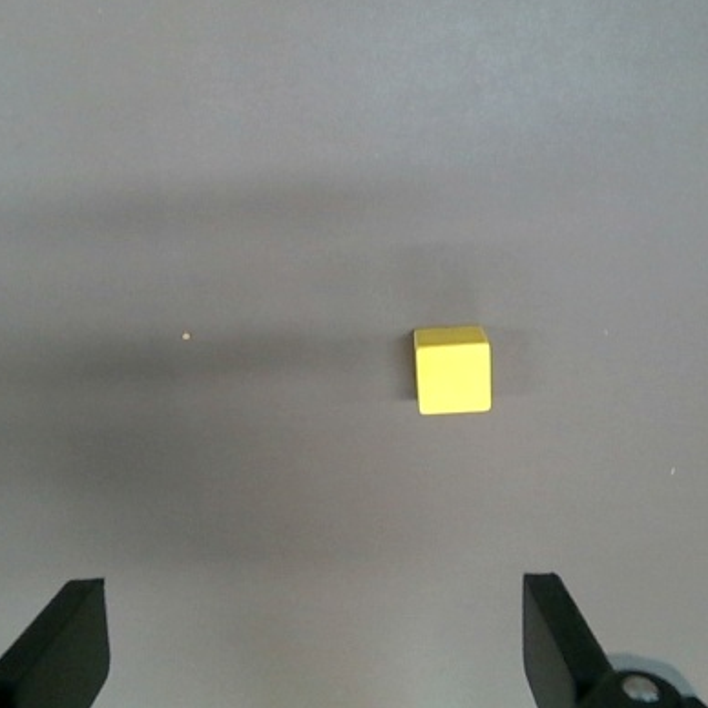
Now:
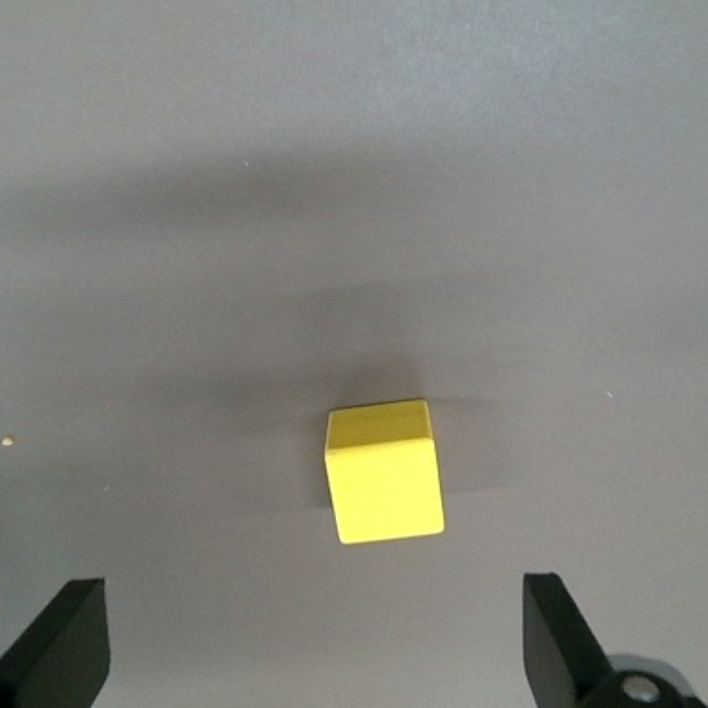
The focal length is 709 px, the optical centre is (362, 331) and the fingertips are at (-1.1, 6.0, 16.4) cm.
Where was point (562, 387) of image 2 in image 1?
[576, 324]
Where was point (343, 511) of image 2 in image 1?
[424, 390]
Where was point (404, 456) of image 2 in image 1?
[468, 352]
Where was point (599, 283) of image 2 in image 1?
[607, 255]
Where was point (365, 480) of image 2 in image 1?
[440, 368]
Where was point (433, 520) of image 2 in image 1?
[484, 400]
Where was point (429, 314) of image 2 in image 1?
[487, 266]
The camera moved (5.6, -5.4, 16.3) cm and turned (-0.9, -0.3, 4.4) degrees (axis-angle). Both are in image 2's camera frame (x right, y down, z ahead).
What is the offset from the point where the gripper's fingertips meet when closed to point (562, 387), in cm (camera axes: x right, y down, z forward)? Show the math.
Same point in image 1: (576, 324)
Lens distortion: small
With the camera's turn undone = (576, 324) rotated by (0.9, 0.3, -4.4) degrees = (579, 296)
Disparity in y = 296 - 387 = -91 px
Pixels from centre = 296 - 331 = -35 px
Depth = (focal length * move down - pixels from centre * move ahead) / disparity = (709 * (-5.4) - (-35) * 16.3) / (-91) = (-3828.6 - (-570.5)) / (-91) = -3258.1 / (-91) = 35.8 cm
Right of the camera = (x - centre x) * depth / focal length = (562 - 362) * 35.8 / 709 = 10.1 cm
Down from the camera = (y - centre y) * depth / focal length = (387 - 331) * 35.8 / 709 = 2.8 cm
Offset = (right, down, depth) - fingertips = (10.1, 2.8, 35.8) - (-1.1, 6.0, 16.4) = (11.2, -3.2, 19.4) cm
Between the fingers? no
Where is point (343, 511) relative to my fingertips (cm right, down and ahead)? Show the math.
Same point in image 1: (424, 390)
Lens distortion: small
With the camera's turn undone = (424, 390) rotated by (0.9, 0.3, -4.4) degrees = (432, 374)
Disparity in y = 374 - 511 = -137 px
Pixels from centre = 374 - 331 = 43 px
Depth = (focal length * move down - pixels from centre * move ahead) / disparity = (709 * (-5.4) - 43 * 16.3) / (-137) = (-3828.6 - 700.9) / (-137) = -4529.5 / (-137) = 33.1 cm
Right of the camera = (x - centre x) * depth / focal length = (343 - 362) * 33.1 / 709 = -0.9 cm
Down from the camera = (y - centre y) * depth / focal length = (511 - 331) * 33.1 / 709 = 8.4 cm
Offset = (right, down, depth) - fingertips = (-0.9, 8.4, 33.1) - (-1.1, 6.0, 16.4) = (0.2, 2.4, 16.7) cm
Between the fingers? no
